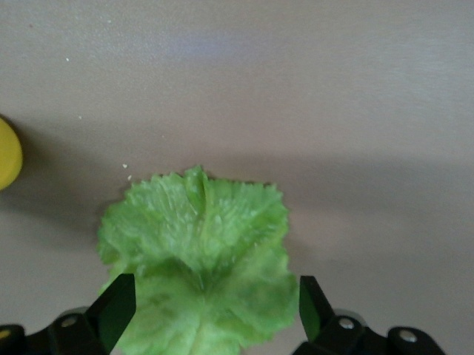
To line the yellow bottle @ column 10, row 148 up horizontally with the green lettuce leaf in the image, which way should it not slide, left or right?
left
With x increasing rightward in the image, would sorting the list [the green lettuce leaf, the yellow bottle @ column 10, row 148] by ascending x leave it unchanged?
no
